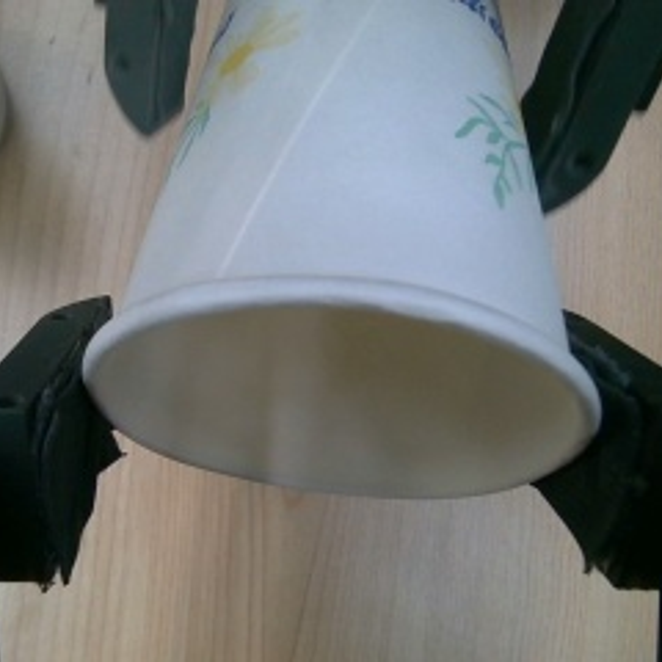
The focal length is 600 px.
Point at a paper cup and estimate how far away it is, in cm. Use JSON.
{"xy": [354, 166], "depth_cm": 6.3}
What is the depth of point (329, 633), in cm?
18.5
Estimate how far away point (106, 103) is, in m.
0.195
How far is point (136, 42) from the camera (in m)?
0.097
